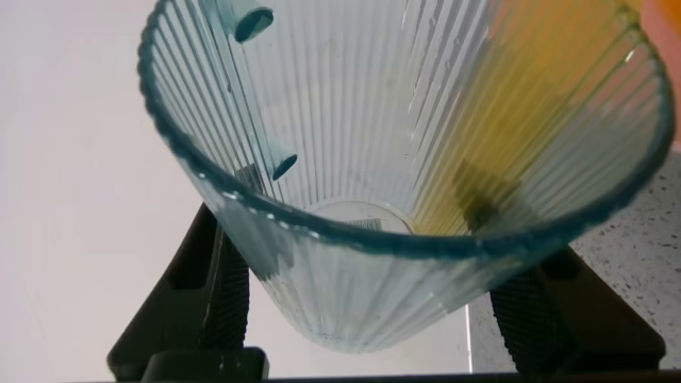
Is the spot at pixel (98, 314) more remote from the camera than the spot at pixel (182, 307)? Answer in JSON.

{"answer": true}

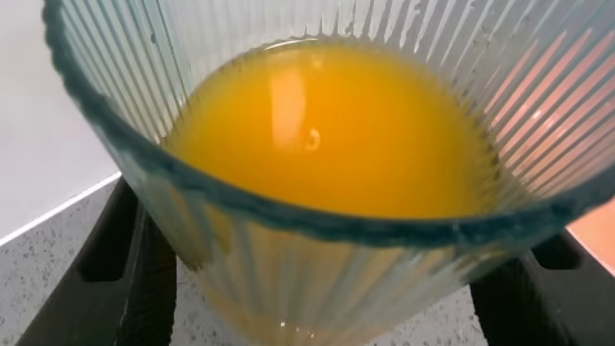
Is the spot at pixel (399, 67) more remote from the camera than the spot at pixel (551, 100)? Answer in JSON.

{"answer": true}

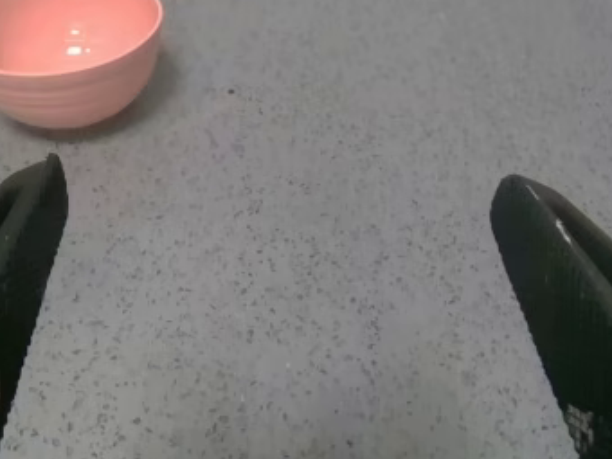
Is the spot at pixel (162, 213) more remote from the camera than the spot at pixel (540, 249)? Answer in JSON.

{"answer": true}

